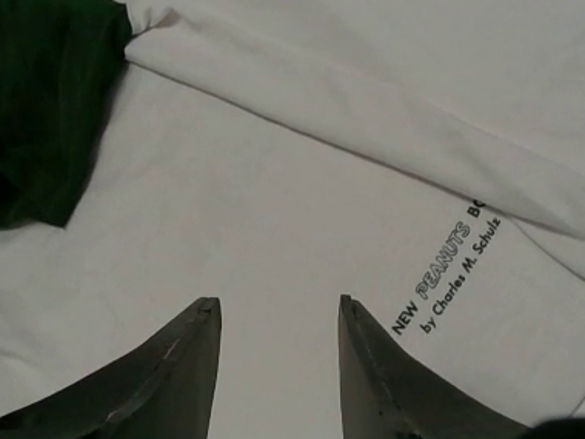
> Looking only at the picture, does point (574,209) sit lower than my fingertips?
No.
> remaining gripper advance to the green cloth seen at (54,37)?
Something like 32.3 centimeters.
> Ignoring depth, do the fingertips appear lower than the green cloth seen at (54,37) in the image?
Yes.
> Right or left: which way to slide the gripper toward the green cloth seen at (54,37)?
It's left for the green cloth seen at (54,37).
